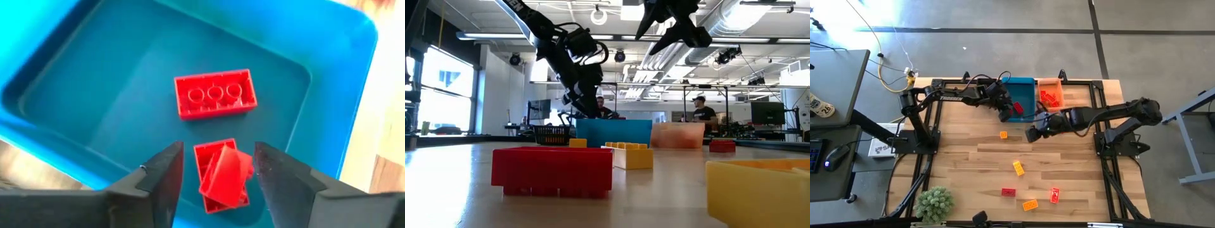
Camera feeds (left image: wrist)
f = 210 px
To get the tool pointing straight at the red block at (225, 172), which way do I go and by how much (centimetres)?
right 0.3, down 2.1
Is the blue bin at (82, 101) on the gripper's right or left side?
left
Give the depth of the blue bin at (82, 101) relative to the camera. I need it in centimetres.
18.8
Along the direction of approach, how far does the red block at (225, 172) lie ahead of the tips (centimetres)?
1.1
